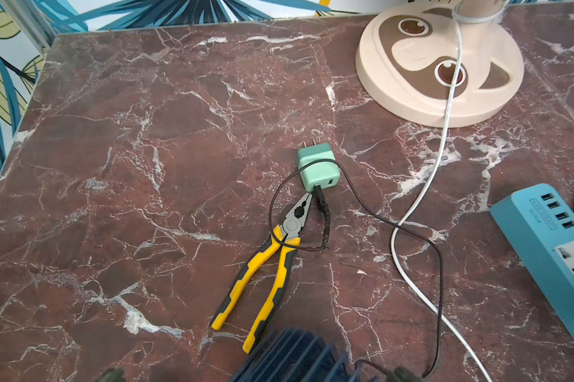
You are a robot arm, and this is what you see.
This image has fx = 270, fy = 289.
Which object has less sideways clearance from the picture's left border, the yellow-handled pliers at column 286, row 232 or the power strip at column 557, row 237? -> the yellow-handled pliers
Judged from the camera's view, is the sentence 'the green two-pronged plug adapter at column 321, row 173 is not on the gripper's left' false or true? -> true
If the green two-pronged plug adapter at column 321, row 173 were knocked directly away from the power strip at column 557, row 237, would it slide toward the right or left edge of the picture? -> left
